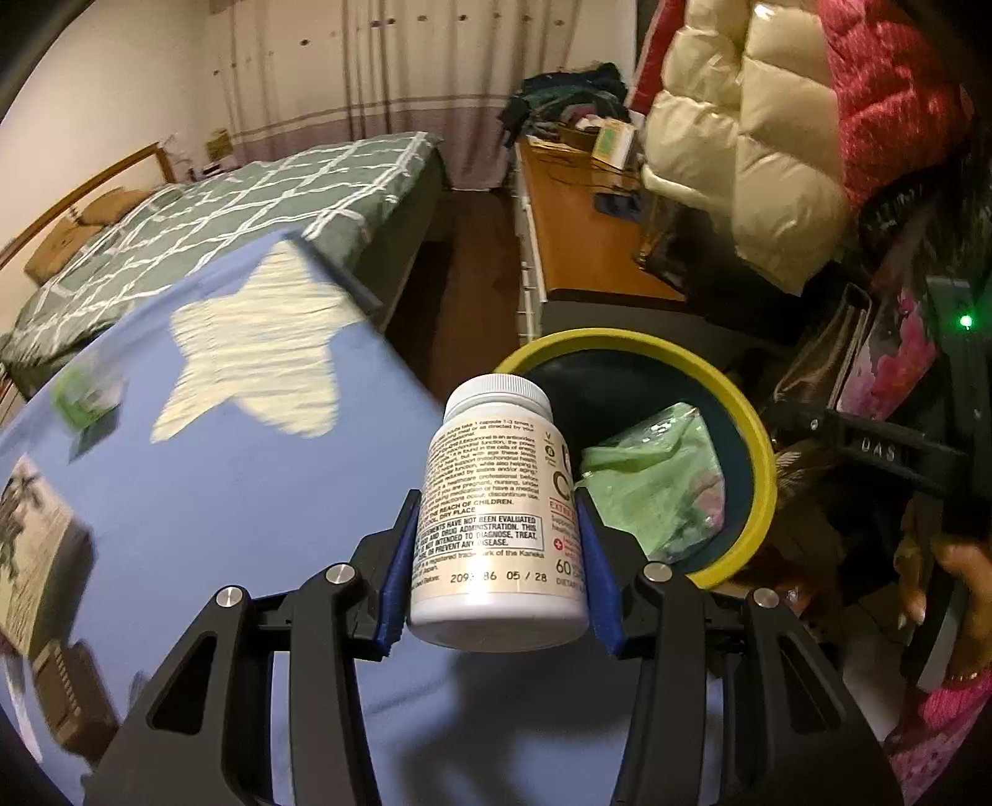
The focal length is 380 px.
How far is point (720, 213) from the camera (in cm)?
31.4
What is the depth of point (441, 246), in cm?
201.8
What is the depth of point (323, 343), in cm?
24.1
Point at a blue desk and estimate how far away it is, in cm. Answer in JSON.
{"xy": [236, 509], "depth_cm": 16.1}
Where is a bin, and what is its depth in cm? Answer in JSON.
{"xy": [754, 434], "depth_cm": 25.8}
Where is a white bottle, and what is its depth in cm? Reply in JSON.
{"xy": [496, 521], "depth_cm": 9.0}
